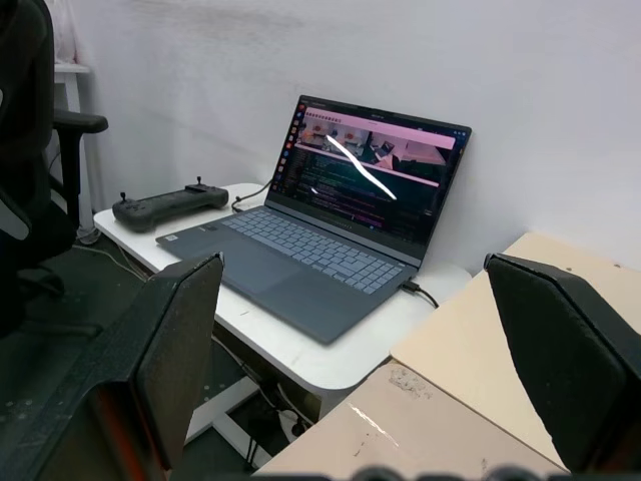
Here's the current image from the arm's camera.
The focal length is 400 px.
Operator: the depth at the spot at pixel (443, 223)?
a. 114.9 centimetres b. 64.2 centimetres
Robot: b
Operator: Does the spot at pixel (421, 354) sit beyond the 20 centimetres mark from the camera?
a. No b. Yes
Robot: b
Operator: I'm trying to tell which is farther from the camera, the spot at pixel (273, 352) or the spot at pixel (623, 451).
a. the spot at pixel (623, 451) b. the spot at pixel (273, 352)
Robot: b
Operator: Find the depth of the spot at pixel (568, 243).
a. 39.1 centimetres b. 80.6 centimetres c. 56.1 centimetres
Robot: c
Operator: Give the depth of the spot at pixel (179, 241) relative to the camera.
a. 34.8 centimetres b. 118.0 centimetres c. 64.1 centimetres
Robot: c
